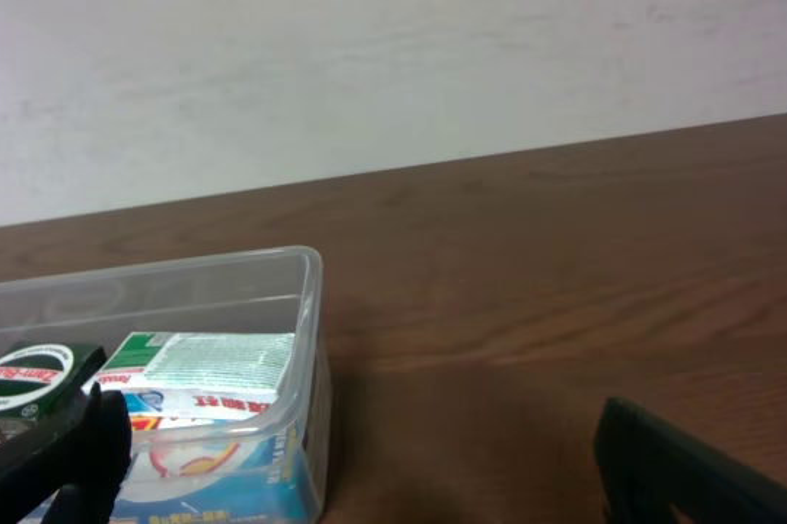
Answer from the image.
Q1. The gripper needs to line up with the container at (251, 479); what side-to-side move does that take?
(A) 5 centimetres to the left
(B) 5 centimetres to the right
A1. (A) 5 centimetres to the left

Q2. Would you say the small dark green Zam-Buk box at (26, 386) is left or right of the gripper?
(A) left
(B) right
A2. (A) left

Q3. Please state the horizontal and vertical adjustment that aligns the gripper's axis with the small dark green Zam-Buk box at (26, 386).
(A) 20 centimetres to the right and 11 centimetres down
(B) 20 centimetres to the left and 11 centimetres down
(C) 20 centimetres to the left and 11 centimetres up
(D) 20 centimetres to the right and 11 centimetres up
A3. (B) 20 centimetres to the left and 11 centimetres down

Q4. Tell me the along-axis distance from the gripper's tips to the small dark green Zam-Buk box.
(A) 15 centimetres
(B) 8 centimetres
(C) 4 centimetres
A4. (A) 15 centimetres

